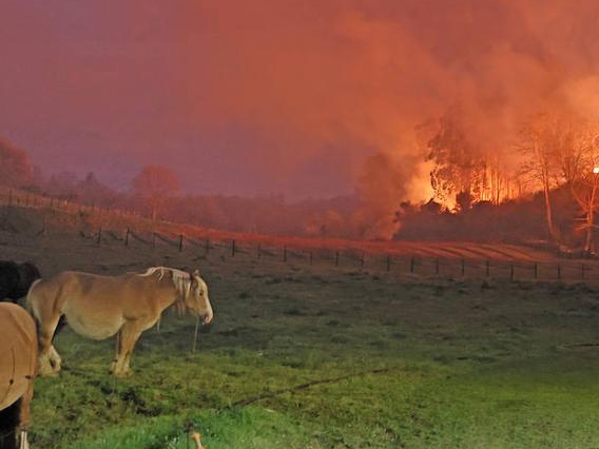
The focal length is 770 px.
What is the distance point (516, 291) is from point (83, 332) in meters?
40.5

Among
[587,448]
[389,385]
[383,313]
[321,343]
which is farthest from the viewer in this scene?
[383,313]

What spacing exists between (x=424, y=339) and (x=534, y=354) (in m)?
4.76

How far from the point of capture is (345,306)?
140ft

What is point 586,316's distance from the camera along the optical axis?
42.0 metres

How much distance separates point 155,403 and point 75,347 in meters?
8.43

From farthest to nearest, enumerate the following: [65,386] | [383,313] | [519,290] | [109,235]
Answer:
[109,235]
[519,290]
[383,313]
[65,386]

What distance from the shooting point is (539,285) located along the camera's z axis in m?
56.4

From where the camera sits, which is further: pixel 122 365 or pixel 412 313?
pixel 412 313

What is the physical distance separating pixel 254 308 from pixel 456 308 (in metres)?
11.8

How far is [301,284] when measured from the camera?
52254 mm

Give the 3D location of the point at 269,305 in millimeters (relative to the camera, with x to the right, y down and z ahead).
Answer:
(-1448, 4189, 41690)

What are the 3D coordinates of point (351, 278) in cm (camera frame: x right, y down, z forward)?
(394, 394, 5709)

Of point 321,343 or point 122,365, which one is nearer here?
point 122,365

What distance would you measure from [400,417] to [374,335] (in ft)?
52.1

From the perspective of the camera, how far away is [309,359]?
84.3 ft

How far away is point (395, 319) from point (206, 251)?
3686 cm

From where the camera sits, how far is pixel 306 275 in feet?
189

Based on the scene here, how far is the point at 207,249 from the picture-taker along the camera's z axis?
7494 centimetres

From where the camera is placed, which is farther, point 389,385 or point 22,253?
point 22,253

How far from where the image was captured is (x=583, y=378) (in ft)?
78.5

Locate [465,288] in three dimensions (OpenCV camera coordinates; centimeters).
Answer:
(1159, 444, 5319)

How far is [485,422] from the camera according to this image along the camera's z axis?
16696 mm
